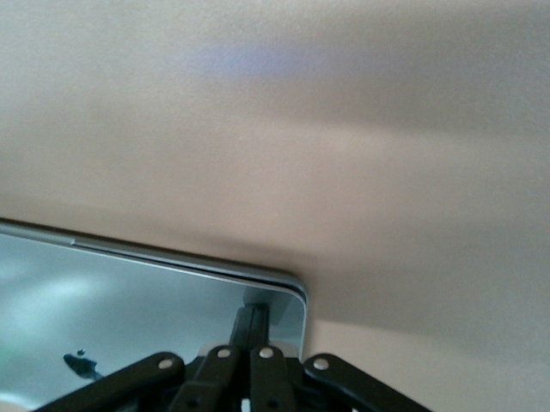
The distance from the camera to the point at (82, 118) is 5.7 in.
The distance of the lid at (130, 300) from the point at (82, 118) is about 4.0 in.
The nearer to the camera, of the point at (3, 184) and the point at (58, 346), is the point at (3, 184).
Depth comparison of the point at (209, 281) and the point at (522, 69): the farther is the point at (209, 281).
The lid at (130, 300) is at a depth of 7.3 in.
